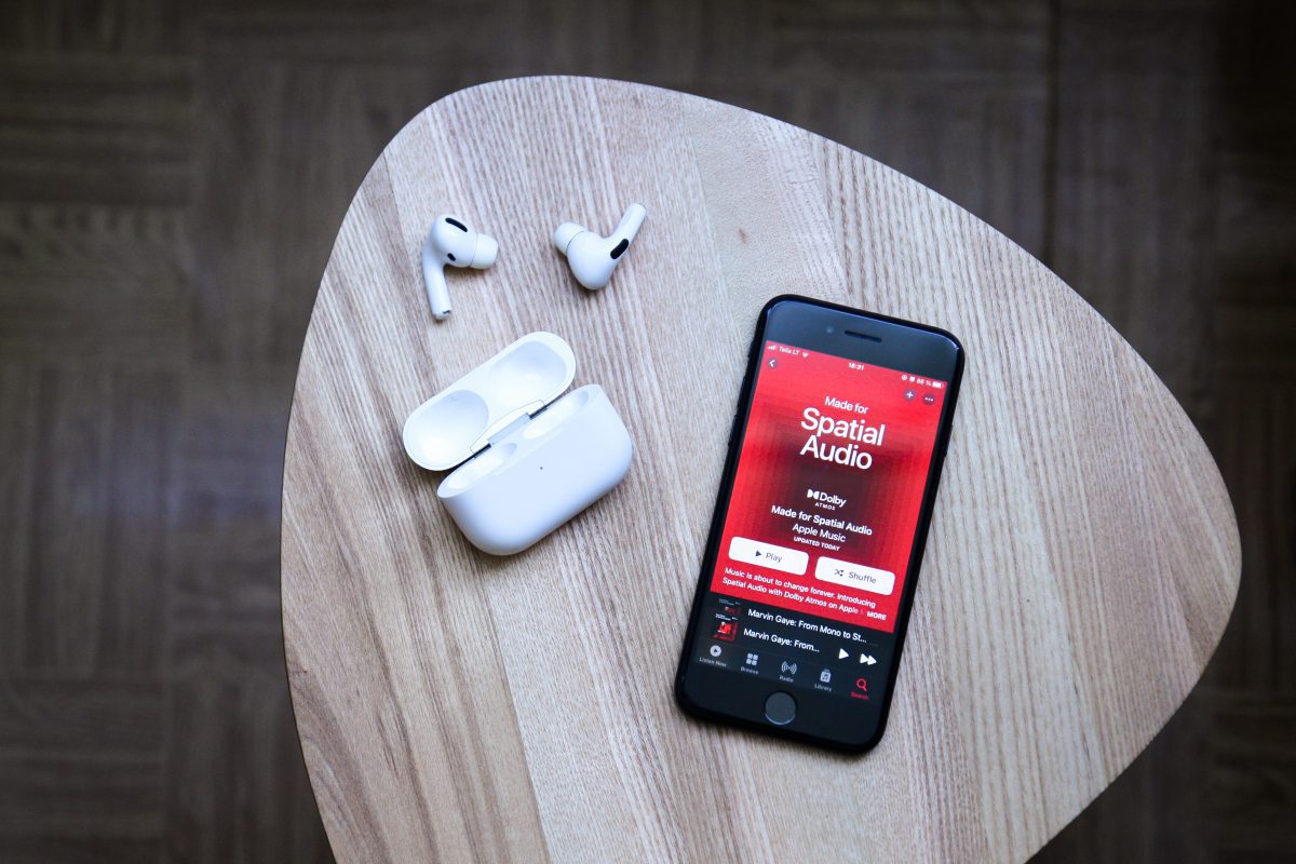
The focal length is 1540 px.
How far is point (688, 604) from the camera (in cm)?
47.9
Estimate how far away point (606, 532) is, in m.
0.479
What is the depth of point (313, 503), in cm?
47.3
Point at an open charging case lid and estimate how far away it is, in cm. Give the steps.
Pixel: (488, 402)
Opposite edges: (409, 455), (570, 346)
Size in the image = √((570 − 409)² + (455 − 346)²) = 194 px
True size ≈ 5.9 cm
Distance = focal length × true size ÷ size in the image = 1540 × 5.9 ÷ 194 = 46.8 cm
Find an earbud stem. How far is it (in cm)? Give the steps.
Pixel: (435, 283)
Opposite edges: (426, 242), (442, 318)
Size in the image = √((442 − 426)² + (318 − 242)²) = 78 px
True size ≈ 2.4 cm
Distance = focal length × true size ÷ size in the image = 1540 × 2.4 ÷ 78 = 47.4 cm
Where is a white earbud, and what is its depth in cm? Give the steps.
Pixel: (453, 254)
Opposite edges: (432, 312), (468, 227)
Size in the image = √((468 − 432)² + (312 − 227)²) = 92 px
True size ≈ 2.8 cm
Distance = focal length × true size ÷ size in the image = 1540 × 2.8 ÷ 92 = 46.9 cm
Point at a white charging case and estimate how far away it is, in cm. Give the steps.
Pixel: (518, 446)
Opposite edges: (439, 489), (607, 396)
Size in the image = √((607 − 439)² + (489 − 396)²) = 192 px
True size ≈ 5.8 cm
Distance = focal length × true size ÷ size in the image = 1540 × 5.8 ÷ 192 = 46.5 cm
